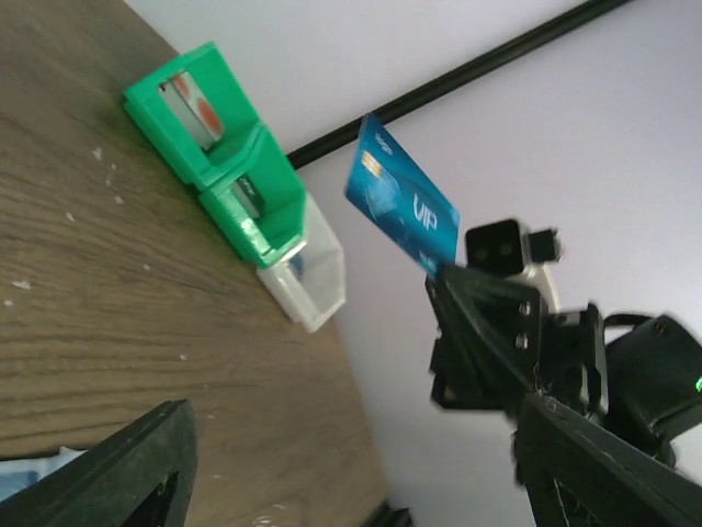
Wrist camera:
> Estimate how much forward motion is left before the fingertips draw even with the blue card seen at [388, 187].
12 cm.
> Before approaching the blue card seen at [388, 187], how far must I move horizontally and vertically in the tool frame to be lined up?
Right: 1 cm, up: 2 cm.
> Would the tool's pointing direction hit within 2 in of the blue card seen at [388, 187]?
yep
